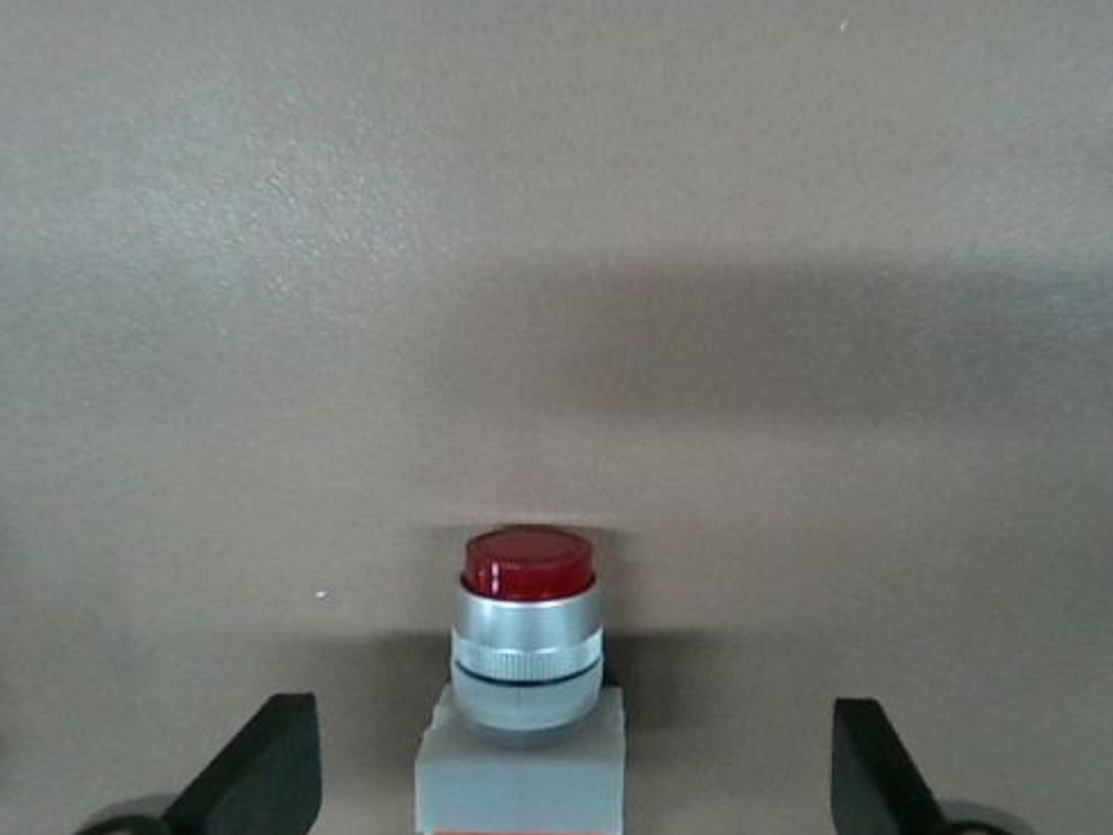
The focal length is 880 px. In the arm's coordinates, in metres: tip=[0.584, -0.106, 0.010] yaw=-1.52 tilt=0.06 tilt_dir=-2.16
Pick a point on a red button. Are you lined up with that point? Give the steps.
Red button: pixel (527, 706)
Spot straight below the gripper: (575, 748)
Offset right in the picture ≈ -0.007 m
Offset up in the picture ≈ 0.011 m
Picture right, in the arm's axes = (cos(yaw), sin(yaw)) = (cos(-1.52), sin(-1.52)) = (0.051, -0.999)
Picture up, in the arm's axes = (-sin(yaw), cos(yaw)) = (0.999, 0.051)
Move = offset right × picture right + offset up × picture up = -0.007 × (0.051, -0.999) + 0.011 × (0.999, 0.051) = (0.011, 0.008) m
Target = tip + move = (0.584, -0.106) + (0.011, 0.008) = (0.595, -0.098) m
Distance to move = √(0.011² + 0.008²) = 0.014 m
Lined up (within 0.02 m)? 0.014 < 0.02, so yes
